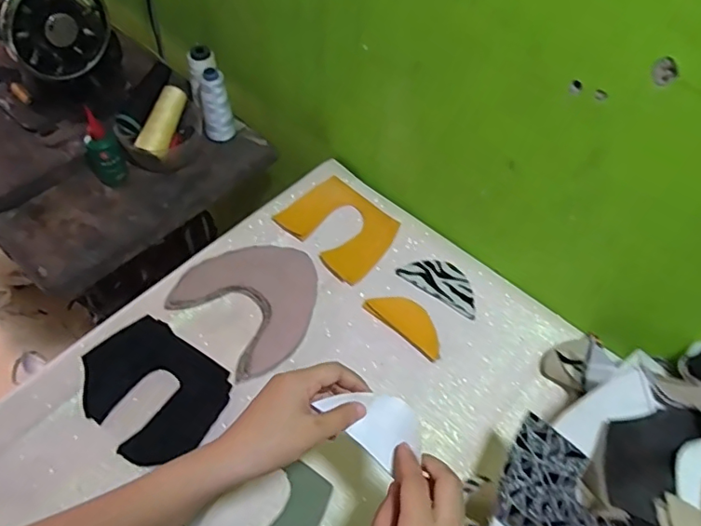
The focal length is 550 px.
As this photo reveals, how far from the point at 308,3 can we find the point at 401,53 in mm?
141

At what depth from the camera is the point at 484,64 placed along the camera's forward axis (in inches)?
22.42

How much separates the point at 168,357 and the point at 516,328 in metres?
0.424

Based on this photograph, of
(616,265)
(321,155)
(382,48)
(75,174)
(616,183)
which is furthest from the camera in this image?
(321,155)

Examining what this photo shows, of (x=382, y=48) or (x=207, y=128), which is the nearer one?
(x=382, y=48)

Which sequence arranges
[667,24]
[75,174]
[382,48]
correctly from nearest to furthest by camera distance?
1. [667,24]
2. [382,48]
3. [75,174]

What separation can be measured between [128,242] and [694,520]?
2.256ft

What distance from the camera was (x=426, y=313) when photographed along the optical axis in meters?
0.695

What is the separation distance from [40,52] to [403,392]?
0.645 metres

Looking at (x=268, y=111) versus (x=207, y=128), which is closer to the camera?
(x=207, y=128)

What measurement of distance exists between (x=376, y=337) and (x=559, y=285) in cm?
23.7

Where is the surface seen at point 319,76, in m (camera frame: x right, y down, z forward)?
(-0.043, -0.258, 0.759)

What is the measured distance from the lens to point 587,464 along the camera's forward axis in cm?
45.7

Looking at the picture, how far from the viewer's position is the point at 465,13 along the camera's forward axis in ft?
1.808

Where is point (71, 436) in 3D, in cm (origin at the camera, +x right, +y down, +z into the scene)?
(-30.1, 18.7, 58.4)

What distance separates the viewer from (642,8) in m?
0.436

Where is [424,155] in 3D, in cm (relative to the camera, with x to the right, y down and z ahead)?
(9.7, -13.9, 71.1)

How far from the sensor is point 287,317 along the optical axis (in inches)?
26.75

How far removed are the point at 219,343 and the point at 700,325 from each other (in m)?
0.529

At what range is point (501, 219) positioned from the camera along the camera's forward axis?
674mm

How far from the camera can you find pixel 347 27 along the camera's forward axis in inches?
26.25

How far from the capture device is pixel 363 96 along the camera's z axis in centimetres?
72.8

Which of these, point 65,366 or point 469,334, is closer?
point 65,366
